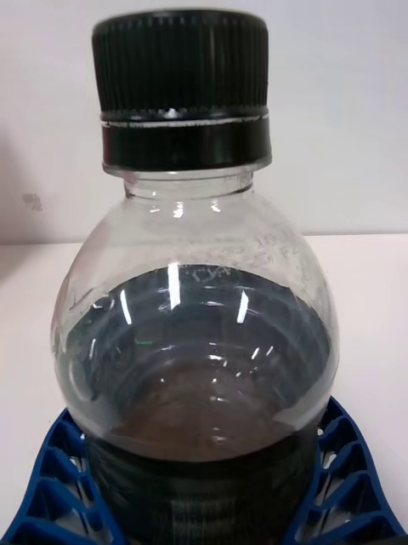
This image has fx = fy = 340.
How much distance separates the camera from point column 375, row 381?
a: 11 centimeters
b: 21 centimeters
b: 21 centimeters
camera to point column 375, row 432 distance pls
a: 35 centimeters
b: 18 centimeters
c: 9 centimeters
b: 18 centimeters
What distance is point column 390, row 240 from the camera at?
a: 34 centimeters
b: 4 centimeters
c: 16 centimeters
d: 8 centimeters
a: 34 centimeters
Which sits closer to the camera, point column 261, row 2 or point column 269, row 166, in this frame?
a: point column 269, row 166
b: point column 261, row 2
b: point column 261, row 2
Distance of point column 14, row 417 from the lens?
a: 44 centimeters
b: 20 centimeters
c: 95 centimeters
b: 20 centimeters
